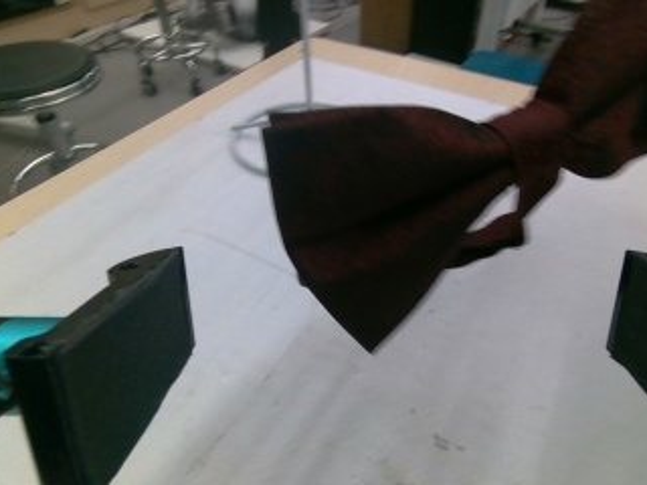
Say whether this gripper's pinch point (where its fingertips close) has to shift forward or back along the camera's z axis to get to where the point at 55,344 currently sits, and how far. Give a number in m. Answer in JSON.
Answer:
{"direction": "back", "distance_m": 0.054}

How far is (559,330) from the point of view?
0.268 m

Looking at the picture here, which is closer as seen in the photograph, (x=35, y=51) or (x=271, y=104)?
(x=271, y=104)

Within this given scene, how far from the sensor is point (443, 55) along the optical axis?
193.7 cm

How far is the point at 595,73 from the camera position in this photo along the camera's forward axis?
10.9 centimetres

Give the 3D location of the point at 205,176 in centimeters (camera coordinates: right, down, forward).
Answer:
(-10.3, -5.8, 39.5)

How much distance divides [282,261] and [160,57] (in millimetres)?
2067

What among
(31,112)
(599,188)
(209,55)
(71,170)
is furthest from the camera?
(209,55)

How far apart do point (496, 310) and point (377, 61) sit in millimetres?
428

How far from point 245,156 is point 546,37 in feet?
8.566

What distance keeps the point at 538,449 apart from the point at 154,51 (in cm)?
233.6

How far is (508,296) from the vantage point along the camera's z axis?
0.289 metres

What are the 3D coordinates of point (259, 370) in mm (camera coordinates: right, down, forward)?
(-37, 75, 258)

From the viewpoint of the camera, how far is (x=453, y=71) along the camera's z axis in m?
0.569

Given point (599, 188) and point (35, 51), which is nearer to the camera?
point (599, 188)

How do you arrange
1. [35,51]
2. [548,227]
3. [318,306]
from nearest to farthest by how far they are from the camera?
1. [318,306]
2. [548,227]
3. [35,51]

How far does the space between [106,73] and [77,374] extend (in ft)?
7.909

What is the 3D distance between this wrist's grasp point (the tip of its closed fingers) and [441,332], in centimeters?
17.5

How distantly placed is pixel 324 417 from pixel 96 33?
280.2cm

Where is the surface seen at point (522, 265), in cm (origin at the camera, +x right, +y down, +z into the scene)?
(14.4, 1.7, 30.7)

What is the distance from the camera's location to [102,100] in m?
1.947

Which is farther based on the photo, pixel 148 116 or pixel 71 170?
pixel 148 116

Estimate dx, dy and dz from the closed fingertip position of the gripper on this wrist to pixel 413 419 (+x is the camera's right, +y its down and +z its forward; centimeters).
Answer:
(3.0, 8.8, 12.0)

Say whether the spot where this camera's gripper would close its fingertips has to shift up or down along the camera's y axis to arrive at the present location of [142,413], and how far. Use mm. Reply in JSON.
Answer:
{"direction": "down", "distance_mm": 21}

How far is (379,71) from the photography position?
1.874ft

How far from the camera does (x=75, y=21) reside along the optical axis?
2.390 m

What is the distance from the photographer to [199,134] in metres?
0.446
